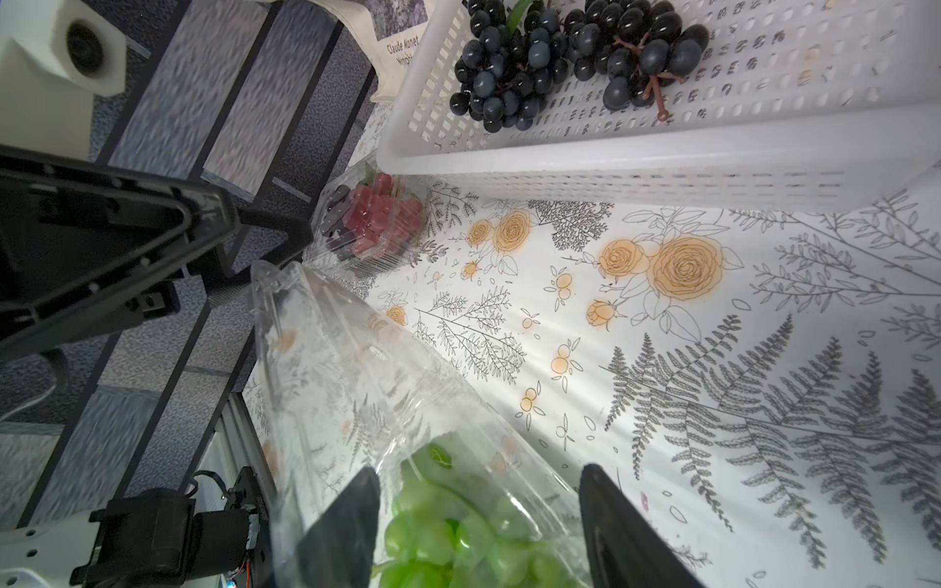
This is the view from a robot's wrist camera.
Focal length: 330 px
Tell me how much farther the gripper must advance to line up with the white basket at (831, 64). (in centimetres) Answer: 16.0
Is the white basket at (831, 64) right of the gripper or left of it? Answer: right
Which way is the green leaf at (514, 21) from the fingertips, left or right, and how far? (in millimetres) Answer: right 33
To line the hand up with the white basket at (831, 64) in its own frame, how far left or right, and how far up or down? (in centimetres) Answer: right 20.0 and up 11.5
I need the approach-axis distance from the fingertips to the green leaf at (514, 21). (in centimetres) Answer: 29.6
